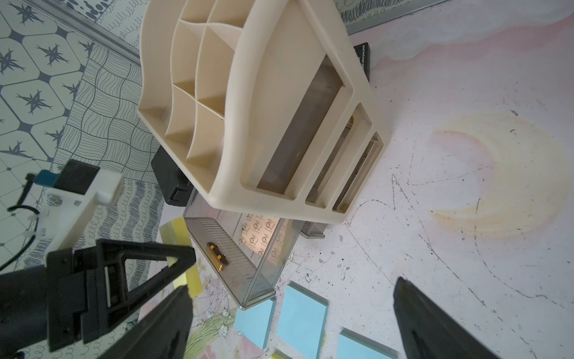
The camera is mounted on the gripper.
1. What is the depth value of the cream cabinet at pixel (269,85)?
143 millimeters.
2. Which is nearer to us in this shot, the spot at (417,262) or the spot at (303,147)?
The spot at (303,147).
3. Answer this for the image: the spot at (60,6) closer to the camera than the spot at (243,90)?
No.
4. Camera-to-spot at (404,315) range?
88 millimeters.
5. i need the depth for the spot at (506,73)
268 millimeters.
6. How far into the scene is the spot at (470,212), counting from the camera?
264 millimeters.
7. distance the spot at (303,147) and the cream cabinet at pixel (269,85)
80 millimeters.
8. What's the distance between the spot at (60,6) and the spot at (506,73)?
891 millimeters.
